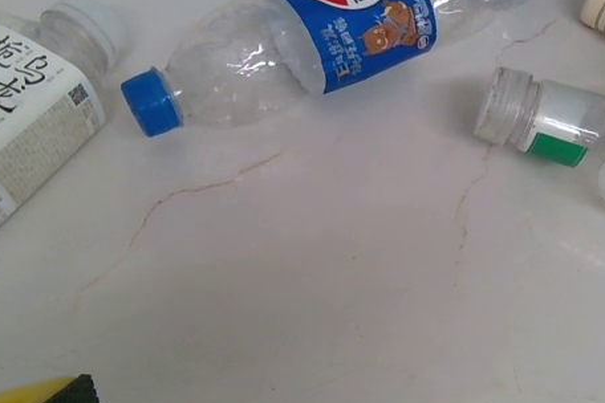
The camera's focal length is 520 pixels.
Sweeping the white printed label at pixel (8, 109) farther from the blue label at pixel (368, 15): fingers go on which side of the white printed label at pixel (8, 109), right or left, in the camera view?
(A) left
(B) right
B

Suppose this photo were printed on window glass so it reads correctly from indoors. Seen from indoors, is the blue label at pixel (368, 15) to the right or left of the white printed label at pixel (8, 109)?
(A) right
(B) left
A

